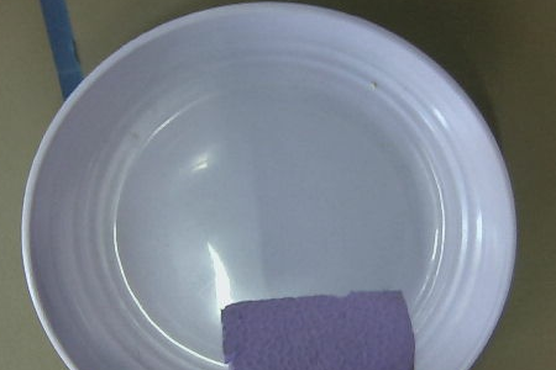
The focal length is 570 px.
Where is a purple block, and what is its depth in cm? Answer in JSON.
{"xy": [325, 354], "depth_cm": 16.2}
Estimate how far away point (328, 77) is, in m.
0.23
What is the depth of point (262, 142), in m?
0.24
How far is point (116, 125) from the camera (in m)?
0.22
